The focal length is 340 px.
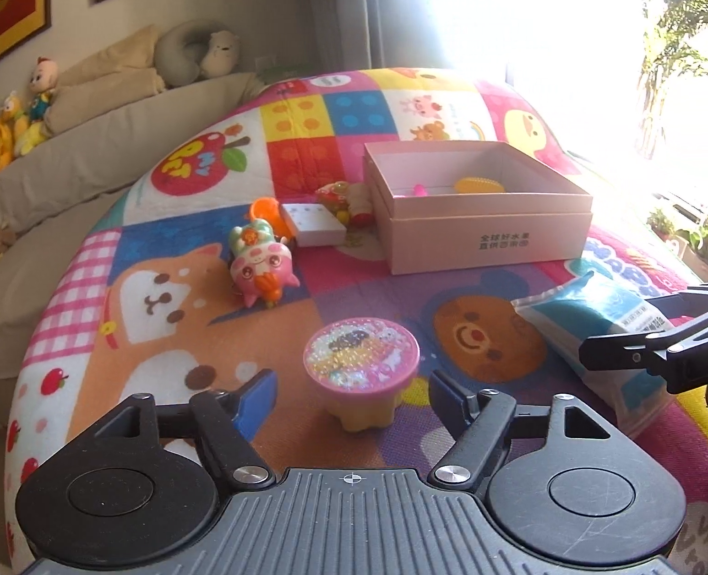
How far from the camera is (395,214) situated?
249 millimetres

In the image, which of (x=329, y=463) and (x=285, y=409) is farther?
(x=285, y=409)

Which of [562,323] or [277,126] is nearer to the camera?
[562,323]

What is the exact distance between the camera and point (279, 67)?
923mm

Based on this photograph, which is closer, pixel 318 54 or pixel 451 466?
pixel 451 466

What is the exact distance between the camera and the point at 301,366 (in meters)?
0.213

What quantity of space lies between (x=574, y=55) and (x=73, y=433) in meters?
2.577

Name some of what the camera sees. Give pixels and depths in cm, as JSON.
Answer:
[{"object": "toy cup", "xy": [362, 363], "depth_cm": 13.9}, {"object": "play mat", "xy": [303, 104], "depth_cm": 46.3}]

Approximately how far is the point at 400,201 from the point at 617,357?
0.585 feet

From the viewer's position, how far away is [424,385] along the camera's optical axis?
7.57 inches

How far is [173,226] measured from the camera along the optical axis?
1.172 feet

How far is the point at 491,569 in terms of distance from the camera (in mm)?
35

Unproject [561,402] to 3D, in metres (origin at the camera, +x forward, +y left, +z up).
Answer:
(0.084, -0.062, -0.034)

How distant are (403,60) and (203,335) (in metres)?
1.042

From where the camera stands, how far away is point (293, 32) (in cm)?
101.3

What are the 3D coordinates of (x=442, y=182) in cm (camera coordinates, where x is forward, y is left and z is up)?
(42.7, -11.6, 13.9)

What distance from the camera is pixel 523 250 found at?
27.6cm

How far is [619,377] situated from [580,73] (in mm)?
2313
